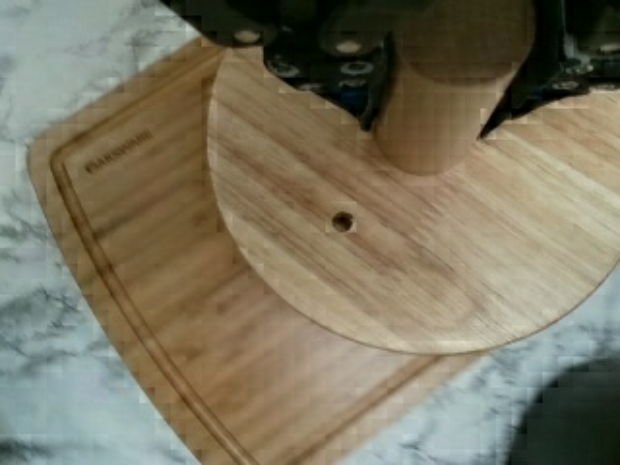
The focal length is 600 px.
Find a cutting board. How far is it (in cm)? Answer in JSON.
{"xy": [272, 392], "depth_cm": 38.9}
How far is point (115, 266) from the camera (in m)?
0.397
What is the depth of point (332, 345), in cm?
39.5
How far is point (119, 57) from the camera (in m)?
0.439
